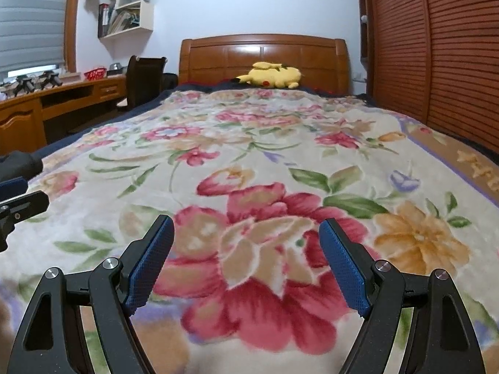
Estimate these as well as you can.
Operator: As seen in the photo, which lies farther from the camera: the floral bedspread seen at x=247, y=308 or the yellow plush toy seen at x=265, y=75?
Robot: Farther: the yellow plush toy
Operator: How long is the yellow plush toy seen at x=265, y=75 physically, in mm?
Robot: Estimated 377 millimeters.
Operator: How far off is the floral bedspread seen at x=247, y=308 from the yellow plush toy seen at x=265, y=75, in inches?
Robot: It's about 62 inches.
